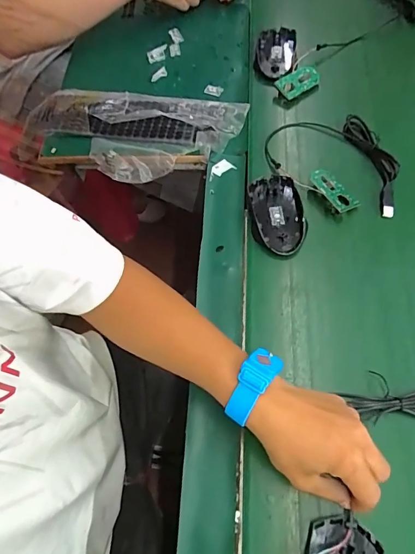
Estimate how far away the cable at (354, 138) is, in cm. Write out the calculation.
Edges: (270, 133), (396, 178)
Physical span ≈ 17.6 cm
Apparent span = √((396 − 270)² + (178 − 133)²) = 134 px
Focal length ≈ 400 px
Depth = focal length × physical span / apparent span = 400 × 17.6 / 134 = 52.5 cm
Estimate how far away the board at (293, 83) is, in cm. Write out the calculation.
Edges: (279, 93), (317, 71)
Physical span ≈ 6.5 cm
Apparent span = √((317 − 279)² + (93 − 71)²) = 44 px
Depth = focal length × physical span / apparent span = 400 × 6.5 / 44 = 59.1 cm
